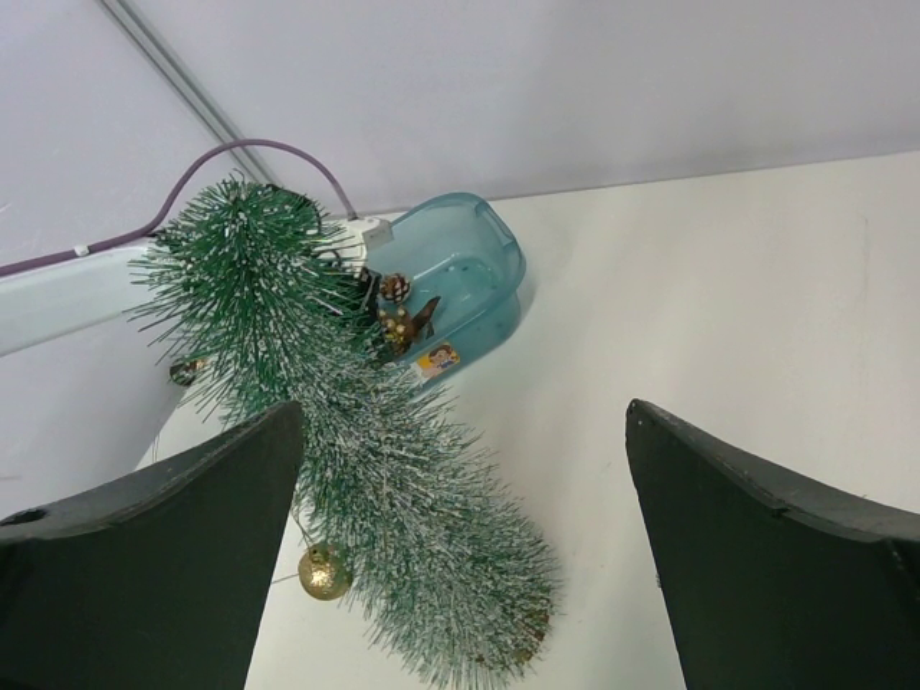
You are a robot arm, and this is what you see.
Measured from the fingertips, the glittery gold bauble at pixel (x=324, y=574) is 27 cm away.
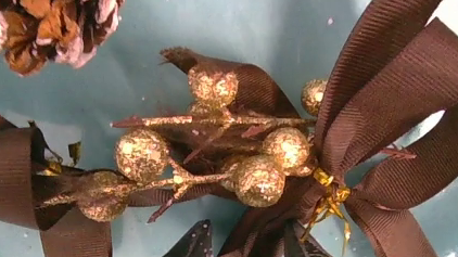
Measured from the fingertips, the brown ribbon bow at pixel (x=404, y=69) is 8 cm away.
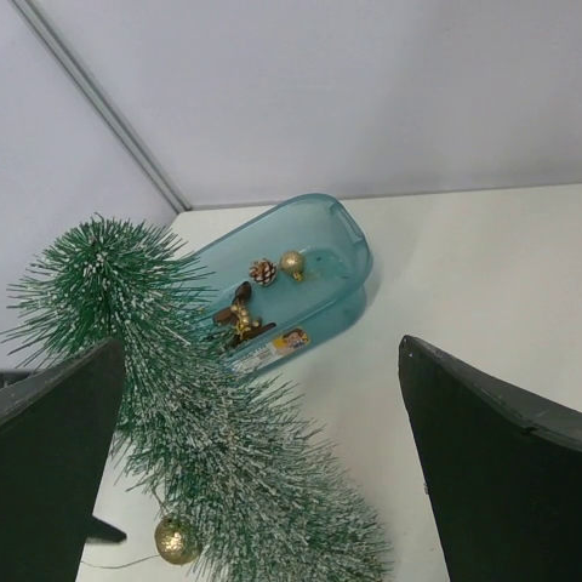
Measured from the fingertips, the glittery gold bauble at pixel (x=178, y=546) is 27 cm away.
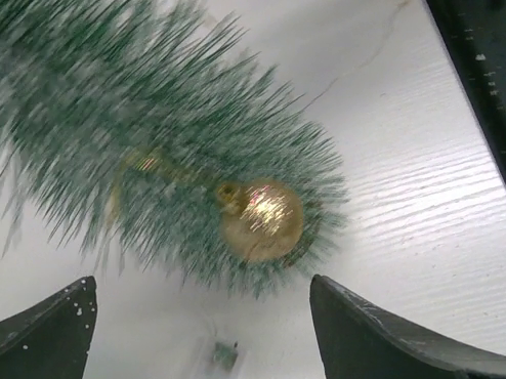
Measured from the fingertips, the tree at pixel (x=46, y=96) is 9 cm away.
